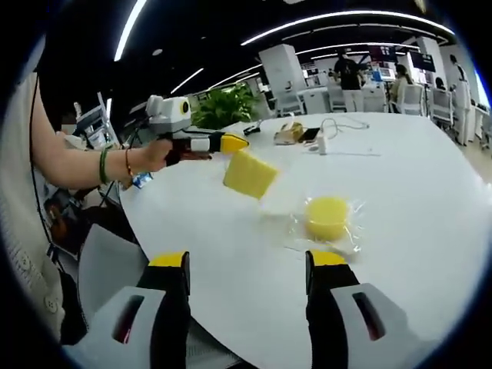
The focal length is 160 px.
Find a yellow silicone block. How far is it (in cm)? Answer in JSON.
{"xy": [250, 176], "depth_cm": 29.6}
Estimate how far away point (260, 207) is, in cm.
39.1
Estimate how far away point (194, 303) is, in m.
0.216
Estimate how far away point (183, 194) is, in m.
0.602
